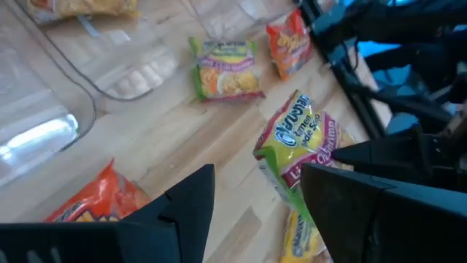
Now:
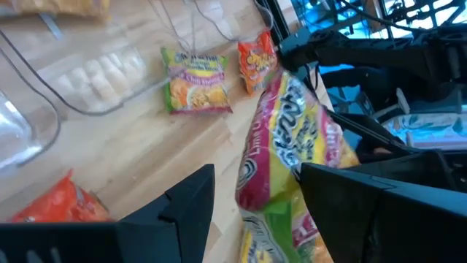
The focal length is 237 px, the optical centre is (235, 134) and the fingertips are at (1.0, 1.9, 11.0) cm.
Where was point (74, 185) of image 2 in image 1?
[116, 174]
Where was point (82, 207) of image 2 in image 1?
[124, 194]
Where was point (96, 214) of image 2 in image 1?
[137, 201]
